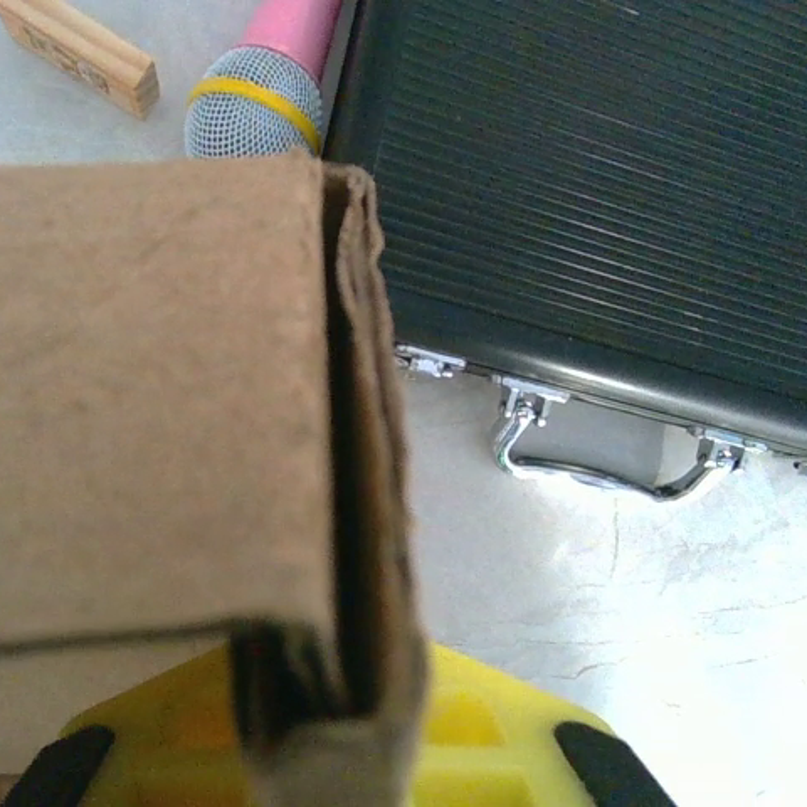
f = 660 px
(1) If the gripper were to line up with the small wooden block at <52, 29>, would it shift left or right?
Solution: left
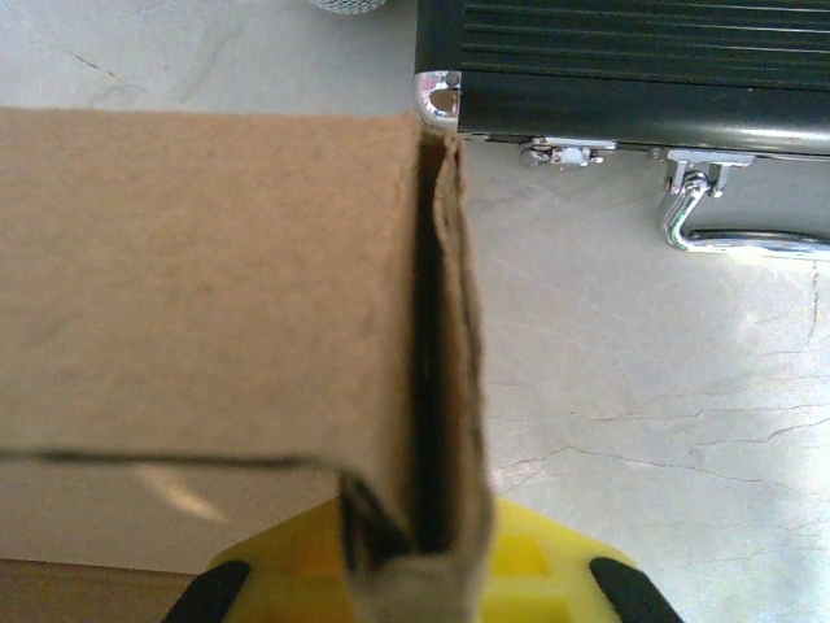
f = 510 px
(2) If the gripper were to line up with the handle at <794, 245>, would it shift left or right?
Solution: right
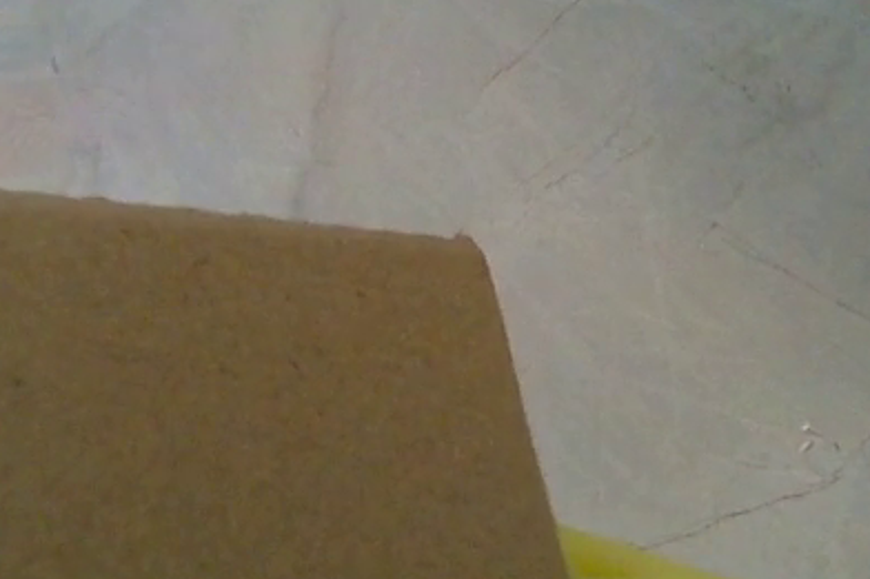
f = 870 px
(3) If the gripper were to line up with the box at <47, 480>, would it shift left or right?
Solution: left
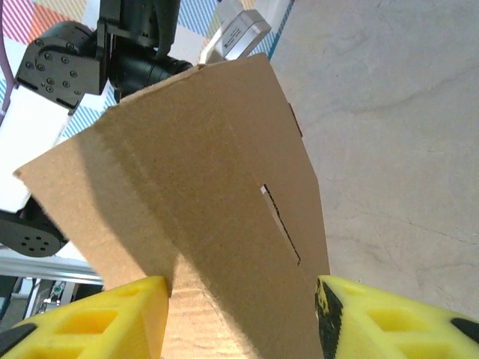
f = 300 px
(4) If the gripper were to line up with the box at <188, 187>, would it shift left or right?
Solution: left
